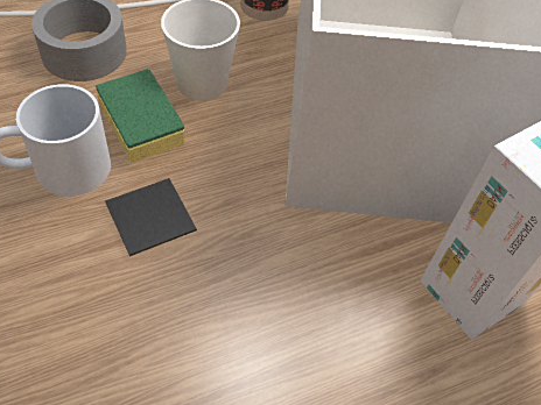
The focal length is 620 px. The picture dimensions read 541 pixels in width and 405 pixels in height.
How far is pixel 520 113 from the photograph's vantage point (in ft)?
1.654

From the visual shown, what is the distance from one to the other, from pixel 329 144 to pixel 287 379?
205 millimetres

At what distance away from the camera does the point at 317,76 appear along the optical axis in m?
0.486

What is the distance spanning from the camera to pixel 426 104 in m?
0.503

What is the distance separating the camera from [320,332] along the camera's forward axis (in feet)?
1.812

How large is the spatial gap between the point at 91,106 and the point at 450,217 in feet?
1.210

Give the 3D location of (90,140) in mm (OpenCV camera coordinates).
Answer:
(-167, -58, 574)

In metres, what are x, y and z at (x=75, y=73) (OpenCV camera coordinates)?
(-0.222, -0.147, 0.702)

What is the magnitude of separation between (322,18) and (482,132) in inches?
13.51

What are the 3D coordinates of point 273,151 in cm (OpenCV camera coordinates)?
(0.3, -5.4, 67.0)

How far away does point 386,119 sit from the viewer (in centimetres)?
51.9

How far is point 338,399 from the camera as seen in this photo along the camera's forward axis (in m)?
0.518

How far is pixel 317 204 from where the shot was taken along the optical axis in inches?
24.50

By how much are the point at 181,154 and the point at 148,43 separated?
0.182 metres

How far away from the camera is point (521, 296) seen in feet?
1.756

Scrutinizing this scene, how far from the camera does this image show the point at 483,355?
1.808 ft
